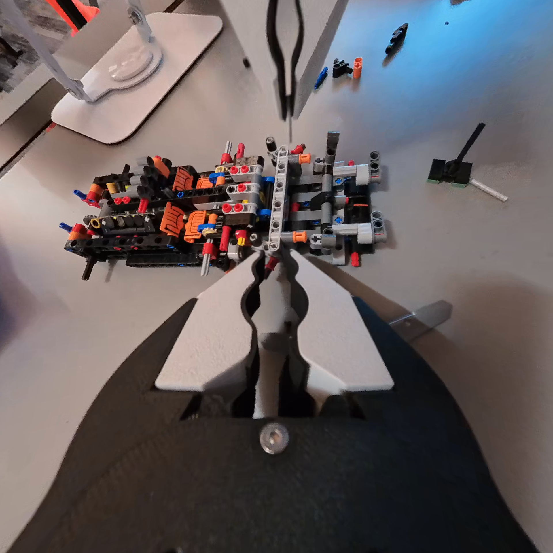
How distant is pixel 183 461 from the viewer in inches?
1.80

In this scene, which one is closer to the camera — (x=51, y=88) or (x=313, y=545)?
(x=313, y=545)

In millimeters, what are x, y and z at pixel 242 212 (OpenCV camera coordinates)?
(-22, -42, 151)

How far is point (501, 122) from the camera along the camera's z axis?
0.561 ft

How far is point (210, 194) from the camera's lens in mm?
169

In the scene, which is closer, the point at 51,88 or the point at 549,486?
the point at 549,486

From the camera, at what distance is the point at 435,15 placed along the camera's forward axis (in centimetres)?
22.2

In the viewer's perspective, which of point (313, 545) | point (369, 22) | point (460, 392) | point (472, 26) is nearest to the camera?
point (313, 545)

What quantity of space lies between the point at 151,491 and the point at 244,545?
1.9cm

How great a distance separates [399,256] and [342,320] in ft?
0.320

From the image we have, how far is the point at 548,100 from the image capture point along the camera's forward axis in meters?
0.168

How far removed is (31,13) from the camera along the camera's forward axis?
2691mm

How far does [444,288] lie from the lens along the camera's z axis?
143mm

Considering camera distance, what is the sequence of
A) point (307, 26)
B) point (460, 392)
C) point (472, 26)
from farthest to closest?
point (472, 26)
point (460, 392)
point (307, 26)

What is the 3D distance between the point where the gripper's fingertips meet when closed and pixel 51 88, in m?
0.472

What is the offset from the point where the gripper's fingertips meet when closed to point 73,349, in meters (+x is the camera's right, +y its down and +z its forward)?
(-0.162, 0.074, 0.034)

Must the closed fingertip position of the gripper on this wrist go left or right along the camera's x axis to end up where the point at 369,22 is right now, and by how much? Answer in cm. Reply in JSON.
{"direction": "right", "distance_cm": 9.6}

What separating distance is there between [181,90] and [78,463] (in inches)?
13.77

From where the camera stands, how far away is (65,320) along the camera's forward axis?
19.7cm

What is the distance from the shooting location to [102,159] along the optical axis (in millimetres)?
262

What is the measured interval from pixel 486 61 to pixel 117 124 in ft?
1.211

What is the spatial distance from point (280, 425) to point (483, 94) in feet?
0.893

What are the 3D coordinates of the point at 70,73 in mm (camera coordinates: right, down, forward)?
(-311, -307, 350)

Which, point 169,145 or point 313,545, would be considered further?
point 169,145

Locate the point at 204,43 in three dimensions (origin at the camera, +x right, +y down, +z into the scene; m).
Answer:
(-0.090, -0.291, 0.290)

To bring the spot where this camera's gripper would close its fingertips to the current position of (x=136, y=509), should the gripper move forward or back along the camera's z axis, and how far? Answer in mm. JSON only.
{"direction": "back", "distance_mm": 112}

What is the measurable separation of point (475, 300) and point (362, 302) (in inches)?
3.73
